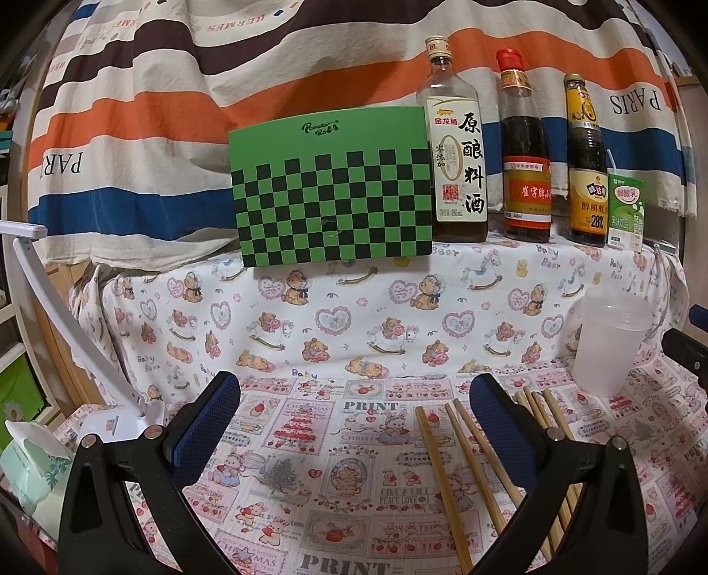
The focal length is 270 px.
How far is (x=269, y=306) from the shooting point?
0.277 m

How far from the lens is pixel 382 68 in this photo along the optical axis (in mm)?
270

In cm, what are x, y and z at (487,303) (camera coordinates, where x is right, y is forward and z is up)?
(14.4, 26.5, -0.9)

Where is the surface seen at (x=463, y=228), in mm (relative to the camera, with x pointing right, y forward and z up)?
(120, 271, 72)

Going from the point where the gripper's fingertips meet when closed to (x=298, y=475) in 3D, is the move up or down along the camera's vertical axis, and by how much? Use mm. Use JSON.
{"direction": "down", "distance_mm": 107}

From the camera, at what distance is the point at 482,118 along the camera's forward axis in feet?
0.812

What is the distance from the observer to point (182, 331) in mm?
301

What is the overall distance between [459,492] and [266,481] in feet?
0.482

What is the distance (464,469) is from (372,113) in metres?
0.295

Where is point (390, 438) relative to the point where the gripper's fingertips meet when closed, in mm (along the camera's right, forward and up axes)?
(33, 83, -91)

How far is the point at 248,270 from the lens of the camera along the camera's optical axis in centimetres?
26.6

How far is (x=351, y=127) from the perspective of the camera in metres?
0.192

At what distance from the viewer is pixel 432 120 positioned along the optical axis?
232 mm

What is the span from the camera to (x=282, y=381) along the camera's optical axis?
0.302 m

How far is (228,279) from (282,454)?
0.185m

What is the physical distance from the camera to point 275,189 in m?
0.215

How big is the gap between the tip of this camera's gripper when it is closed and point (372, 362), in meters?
0.173

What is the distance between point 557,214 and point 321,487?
435 mm

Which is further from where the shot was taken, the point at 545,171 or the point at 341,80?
the point at 341,80

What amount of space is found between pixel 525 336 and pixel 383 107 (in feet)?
0.939

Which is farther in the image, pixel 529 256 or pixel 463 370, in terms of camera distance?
pixel 463 370

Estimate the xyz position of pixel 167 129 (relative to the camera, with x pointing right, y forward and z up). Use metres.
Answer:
(-0.219, 0.221, 0.196)

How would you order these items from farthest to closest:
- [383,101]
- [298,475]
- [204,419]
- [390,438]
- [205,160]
1. [383,101]
2. [205,160]
3. [390,438]
4. [298,475]
5. [204,419]

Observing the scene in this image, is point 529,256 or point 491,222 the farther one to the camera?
point 491,222

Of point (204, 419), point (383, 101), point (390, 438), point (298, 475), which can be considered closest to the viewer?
point (204, 419)

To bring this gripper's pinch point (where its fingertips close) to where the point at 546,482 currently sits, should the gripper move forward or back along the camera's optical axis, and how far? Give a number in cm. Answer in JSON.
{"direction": "back", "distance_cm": 8.8}

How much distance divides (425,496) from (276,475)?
0.116 meters
